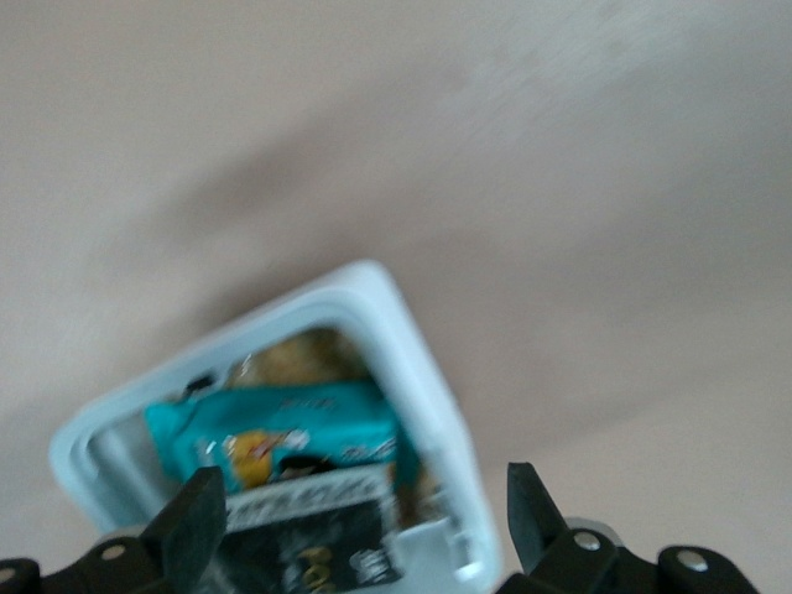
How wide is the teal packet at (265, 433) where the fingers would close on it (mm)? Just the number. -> 42
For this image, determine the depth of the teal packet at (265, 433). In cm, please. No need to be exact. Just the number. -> 20
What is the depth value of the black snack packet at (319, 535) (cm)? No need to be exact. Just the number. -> 19
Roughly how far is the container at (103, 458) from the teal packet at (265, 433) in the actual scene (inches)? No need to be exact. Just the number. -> 3
